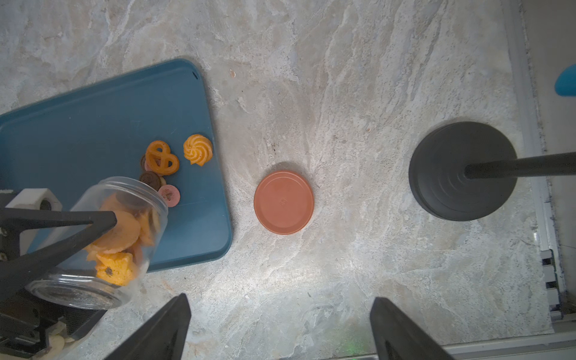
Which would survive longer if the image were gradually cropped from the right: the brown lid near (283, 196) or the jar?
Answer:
The jar
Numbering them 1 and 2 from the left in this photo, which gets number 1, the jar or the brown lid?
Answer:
The jar
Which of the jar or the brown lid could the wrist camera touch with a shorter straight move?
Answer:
The jar
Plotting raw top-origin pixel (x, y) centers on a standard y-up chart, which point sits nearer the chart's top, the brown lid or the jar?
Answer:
The jar
